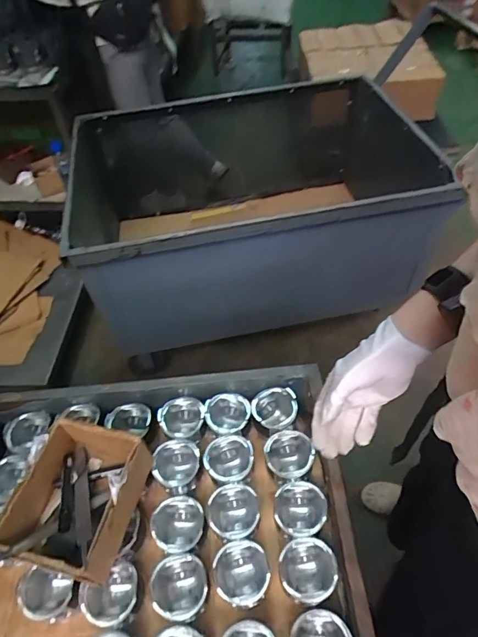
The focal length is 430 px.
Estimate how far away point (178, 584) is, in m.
0.614
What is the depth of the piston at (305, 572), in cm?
65.2
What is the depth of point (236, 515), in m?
0.678
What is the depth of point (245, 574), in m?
0.627
